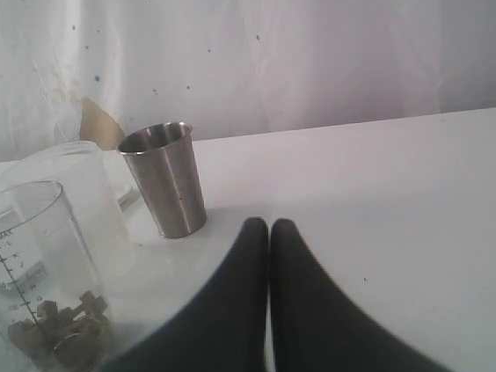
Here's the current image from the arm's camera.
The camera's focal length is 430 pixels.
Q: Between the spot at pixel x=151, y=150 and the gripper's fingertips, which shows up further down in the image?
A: The gripper's fingertips.
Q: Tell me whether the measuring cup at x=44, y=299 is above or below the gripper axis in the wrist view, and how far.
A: 142 mm down.
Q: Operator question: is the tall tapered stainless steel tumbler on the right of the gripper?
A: No.
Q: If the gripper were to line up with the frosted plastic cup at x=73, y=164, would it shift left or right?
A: Left.
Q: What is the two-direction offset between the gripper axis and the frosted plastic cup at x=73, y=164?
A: 189 mm left, 97 mm down.
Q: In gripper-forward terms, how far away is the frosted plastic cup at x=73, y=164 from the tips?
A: 306 mm.
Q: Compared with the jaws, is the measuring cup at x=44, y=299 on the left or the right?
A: Left.
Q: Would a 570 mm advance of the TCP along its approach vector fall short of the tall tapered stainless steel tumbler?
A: No.
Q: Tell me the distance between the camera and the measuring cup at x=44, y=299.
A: 318 mm.
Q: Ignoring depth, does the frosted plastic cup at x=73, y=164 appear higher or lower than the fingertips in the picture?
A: Higher.
